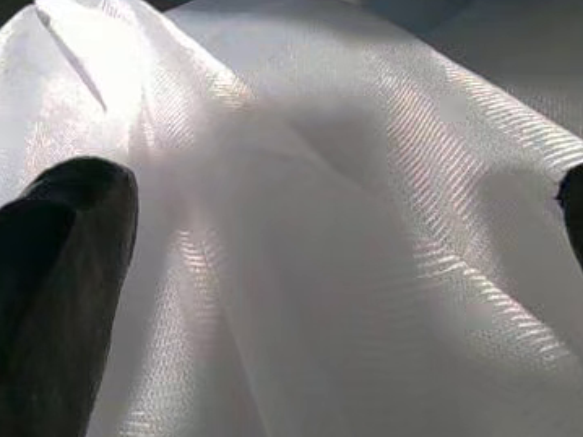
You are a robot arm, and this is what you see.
(1) What distance is pixel x=424, y=46 from the camera at? Round it.
Solution: approx. 19 cm
(2) what is distance of pixel x=21, y=298 to the camera
Round it.
Solution: approx. 6 cm
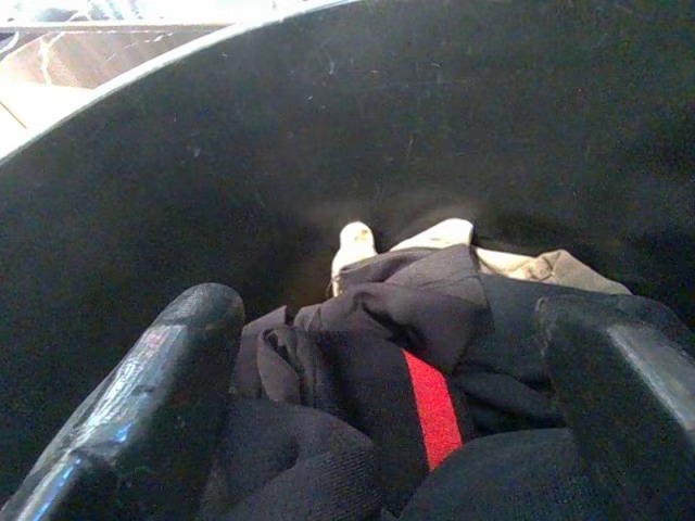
(3) What distance is pixel x=283, y=174 from the camera at? Round it.
Solution: approx. 23 cm
(4) what is distance of pixel x=351, y=72 to the camera
Round it.
Solution: approx. 20 cm
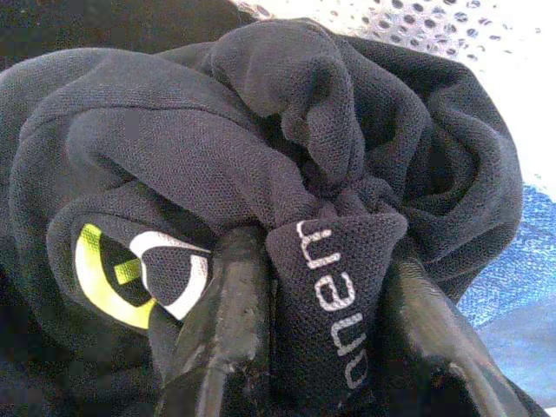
(5) What distance is pixel x=111, y=357 from the camera at? Round it.
Solution: approx. 12 cm
(6) what is distance of pixel x=159, y=326 to the camera
Round it.
Solution: approx. 9 cm
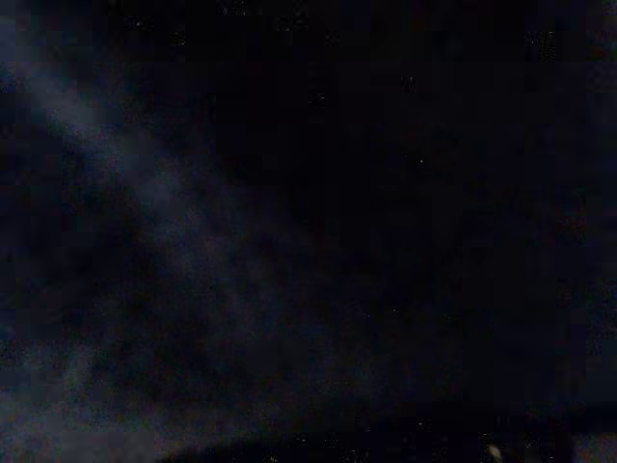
(7) What distance is pixel x=127, y=180 from the camera at? Round it.
Solution: approx. 8 cm
(8) what is distance of pixel x=529, y=45 to the camera
Round it.
Solution: approx. 7 cm
